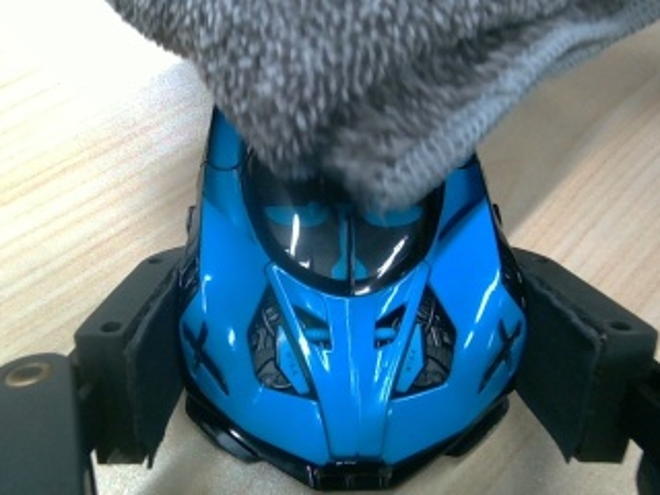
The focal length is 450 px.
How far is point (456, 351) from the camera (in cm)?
7.4
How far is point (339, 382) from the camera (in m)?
0.072
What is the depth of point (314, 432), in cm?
7.1
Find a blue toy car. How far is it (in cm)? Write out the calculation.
Pixel: (351, 324)
Opposite edges: (178, 283), (521, 346)
Apparent span = sqrt((521 - 178)^2 + (346 - 283)^2) = 349 px
Physical span: about 6.0 cm
Depth = focal length * physical span / apparent span = 450 * 6.0 / 349 = 7.7 cm
